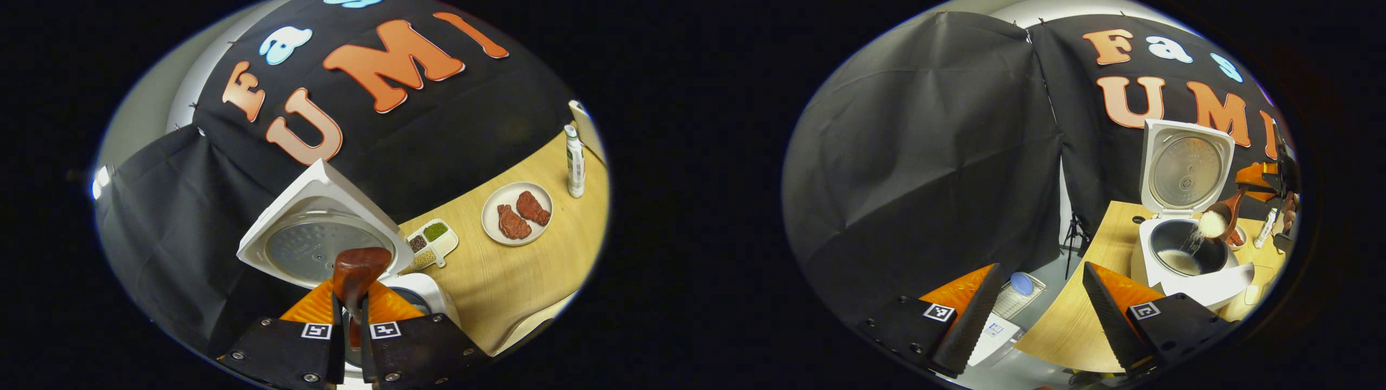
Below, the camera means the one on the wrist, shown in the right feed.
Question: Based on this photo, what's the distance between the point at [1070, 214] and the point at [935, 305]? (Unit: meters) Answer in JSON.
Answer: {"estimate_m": 1.155}

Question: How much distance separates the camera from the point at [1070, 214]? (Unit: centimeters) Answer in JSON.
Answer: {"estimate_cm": 118.5}

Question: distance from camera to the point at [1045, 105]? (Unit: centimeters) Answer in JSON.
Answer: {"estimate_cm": 76.7}

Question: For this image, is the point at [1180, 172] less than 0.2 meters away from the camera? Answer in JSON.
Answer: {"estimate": false}

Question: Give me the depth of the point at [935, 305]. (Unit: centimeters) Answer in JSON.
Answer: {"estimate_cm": 6.1}

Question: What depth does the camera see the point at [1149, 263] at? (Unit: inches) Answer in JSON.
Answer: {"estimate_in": 9.8}

